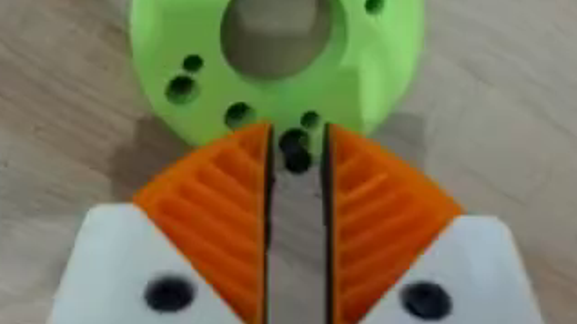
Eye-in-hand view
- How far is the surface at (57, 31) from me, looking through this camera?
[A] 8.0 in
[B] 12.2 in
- [A]
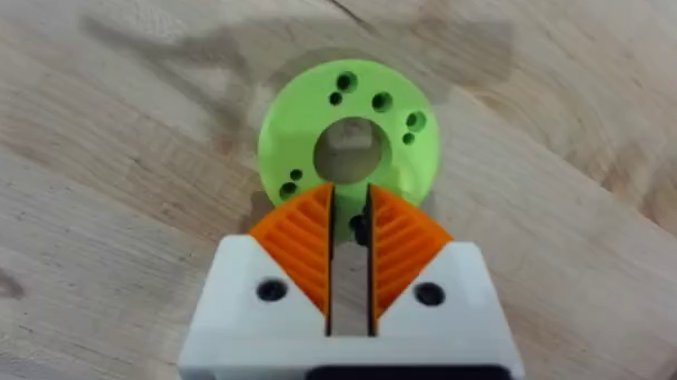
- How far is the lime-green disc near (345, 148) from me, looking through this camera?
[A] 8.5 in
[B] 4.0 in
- [A]
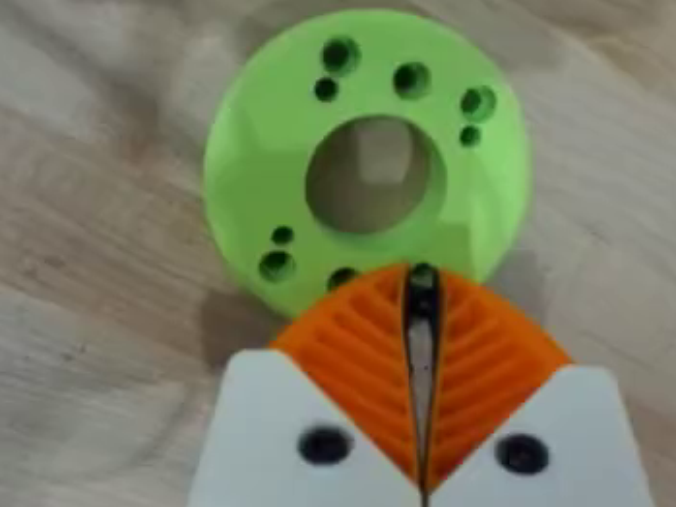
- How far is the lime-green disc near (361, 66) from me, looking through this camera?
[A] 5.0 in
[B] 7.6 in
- [B]
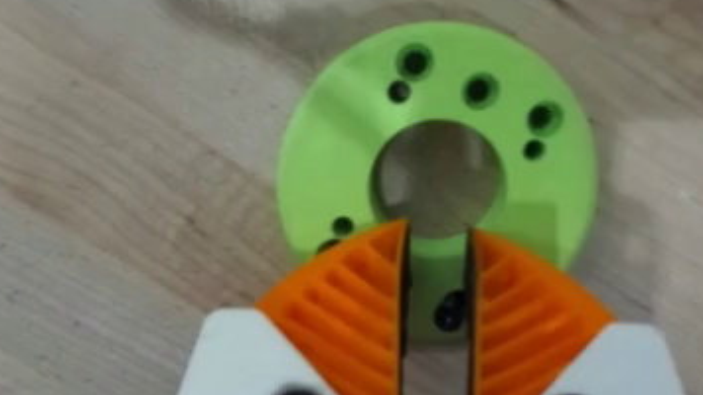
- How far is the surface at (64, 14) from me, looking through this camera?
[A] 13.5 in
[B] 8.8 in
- [B]
